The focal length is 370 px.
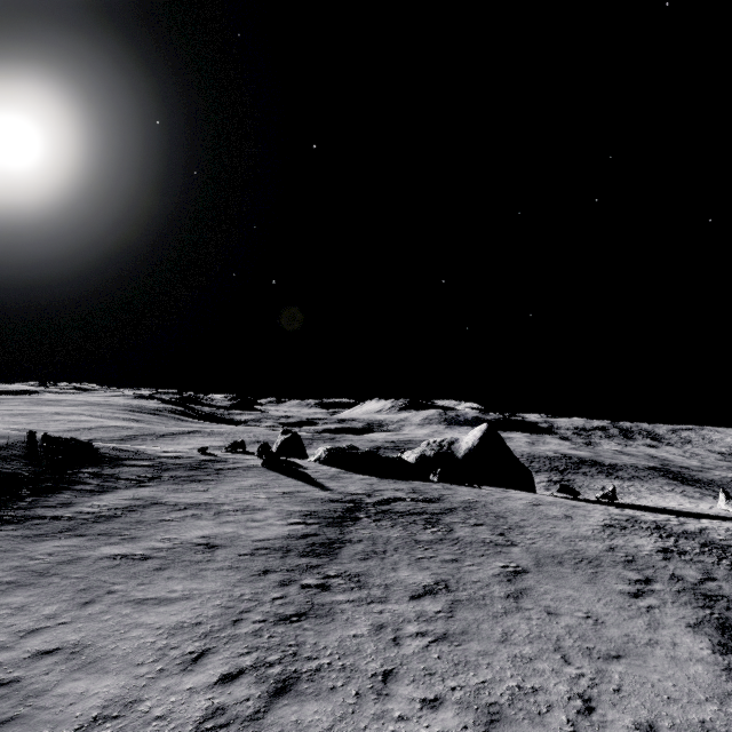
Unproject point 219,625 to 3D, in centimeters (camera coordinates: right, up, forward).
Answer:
(-373, -657, 929)

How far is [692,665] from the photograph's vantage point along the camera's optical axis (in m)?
9.06

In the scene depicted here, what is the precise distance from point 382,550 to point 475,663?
664cm

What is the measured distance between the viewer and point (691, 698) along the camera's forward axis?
7.92 m

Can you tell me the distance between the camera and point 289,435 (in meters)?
55.8

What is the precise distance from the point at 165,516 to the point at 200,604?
7802 mm

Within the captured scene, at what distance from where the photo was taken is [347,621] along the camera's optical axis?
9.84m

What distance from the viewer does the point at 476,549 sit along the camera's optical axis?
15773 millimetres

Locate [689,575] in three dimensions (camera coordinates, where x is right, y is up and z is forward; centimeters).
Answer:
(1295, -841, 1467)

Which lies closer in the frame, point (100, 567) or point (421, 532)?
point (100, 567)

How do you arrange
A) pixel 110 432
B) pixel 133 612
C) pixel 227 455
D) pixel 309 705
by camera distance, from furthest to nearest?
pixel 110 432 > pixel 227 455 > pixel 133 612 > pixel 309 705

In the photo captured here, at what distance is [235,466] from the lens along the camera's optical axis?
27.3 m

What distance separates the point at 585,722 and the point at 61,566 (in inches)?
574

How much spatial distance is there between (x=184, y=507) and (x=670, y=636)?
62.3 ft

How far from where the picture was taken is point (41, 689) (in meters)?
6.93

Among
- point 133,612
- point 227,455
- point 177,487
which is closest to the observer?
point 133,612

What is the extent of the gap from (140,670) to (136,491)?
555 inches

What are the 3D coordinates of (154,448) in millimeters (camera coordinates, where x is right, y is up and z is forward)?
(-18333, -7204, 31797)

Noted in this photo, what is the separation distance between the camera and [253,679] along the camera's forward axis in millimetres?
7547

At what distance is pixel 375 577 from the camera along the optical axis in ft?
41.2

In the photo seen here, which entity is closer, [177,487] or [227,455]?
[177,487]

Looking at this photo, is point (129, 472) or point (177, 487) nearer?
point (177, 487)

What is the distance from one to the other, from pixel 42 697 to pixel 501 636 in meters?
10.0
